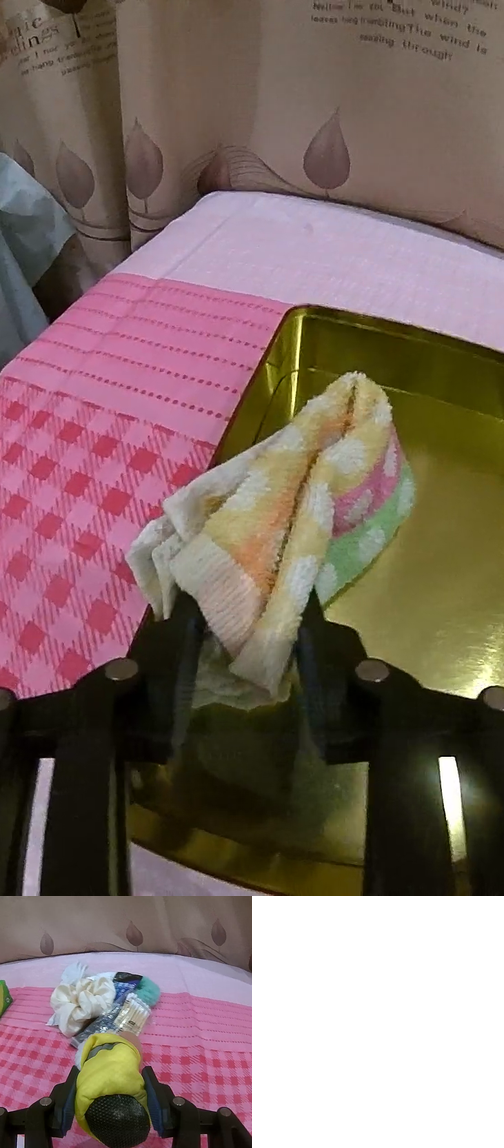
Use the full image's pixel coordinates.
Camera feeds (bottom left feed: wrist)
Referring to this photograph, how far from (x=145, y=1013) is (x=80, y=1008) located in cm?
9.1

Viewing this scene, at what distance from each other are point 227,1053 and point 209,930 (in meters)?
0.377

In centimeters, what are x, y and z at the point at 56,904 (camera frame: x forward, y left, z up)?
(37.2, 20.0, 36.2)

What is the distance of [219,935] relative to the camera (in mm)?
387

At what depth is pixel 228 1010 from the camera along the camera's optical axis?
0.277 m

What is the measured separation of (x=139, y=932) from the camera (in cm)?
41.7

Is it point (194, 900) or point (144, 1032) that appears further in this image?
point (194, 900)

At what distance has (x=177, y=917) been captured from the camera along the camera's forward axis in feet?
1.219

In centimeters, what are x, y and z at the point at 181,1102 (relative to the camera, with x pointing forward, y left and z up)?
(7.5, -3.0, -4.2)

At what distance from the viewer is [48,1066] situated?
0.631 ft

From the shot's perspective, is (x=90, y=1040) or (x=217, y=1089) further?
(x=217, y=1089)

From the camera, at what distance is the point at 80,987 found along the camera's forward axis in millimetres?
225

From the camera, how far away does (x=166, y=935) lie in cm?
40.5

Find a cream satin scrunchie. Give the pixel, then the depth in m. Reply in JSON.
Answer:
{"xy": [83, 1002], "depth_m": 0.220}

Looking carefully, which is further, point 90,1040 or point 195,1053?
point 195,1053

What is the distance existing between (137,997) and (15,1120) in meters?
0.224

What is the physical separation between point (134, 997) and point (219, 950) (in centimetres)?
38.3

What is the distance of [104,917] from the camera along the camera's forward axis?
0.399 m
